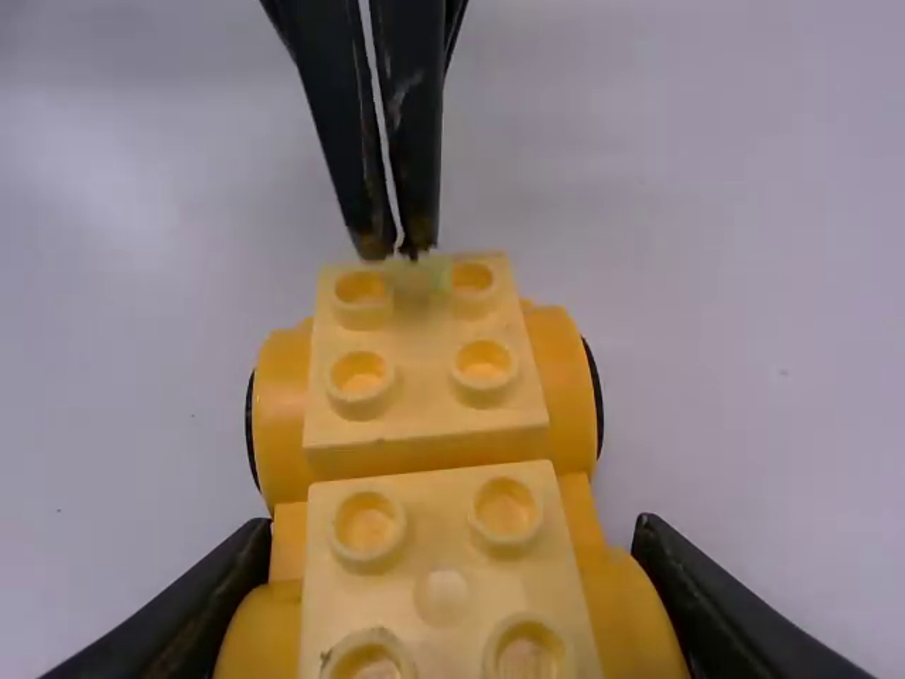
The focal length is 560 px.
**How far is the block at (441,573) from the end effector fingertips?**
2.7 centimeters

